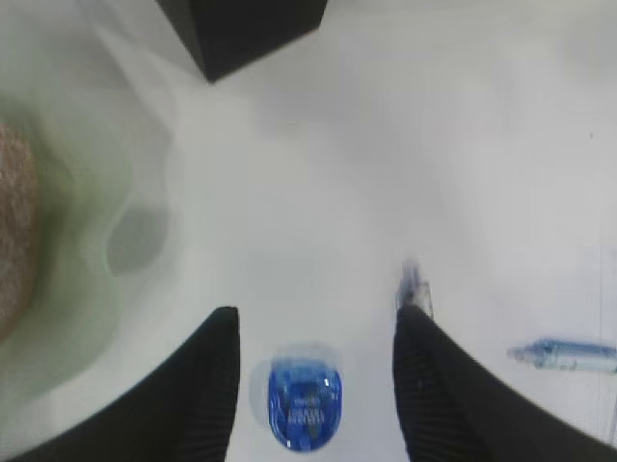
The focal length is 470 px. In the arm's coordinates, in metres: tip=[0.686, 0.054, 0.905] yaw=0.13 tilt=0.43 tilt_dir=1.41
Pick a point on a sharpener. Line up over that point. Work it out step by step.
Sharpener: at (307, 404)
Where the gripper would land: (283, 285)
Error right in the image ≈ 0.010 m
Error up in the image ≈ -0.054 m
Image right, in the arm's axes = (cos(yaw), sin(yaw)) = (cos(0.13), sin(0.13)) = (0.992, 0.130)
Image up, in the arm's axes = (-sin(yaw), cos(yaw)) = (-0.130, 0.992)
Move = error right × image right + error up × image up = 0.010 × (0.992, 0.130) + (-0.054) × (-0.130, 0.992) = (0.017, -0.052) m
New position = tip + move = (0.686, 0.054) + (0.017, -0.052) = (0.703, 0.002) m
Distance to move = √(0.017² + (-0.052)²) = 0.055 m
Lined up before moving (within 0.02 m)? 0.055 ≥ 0.02, so no
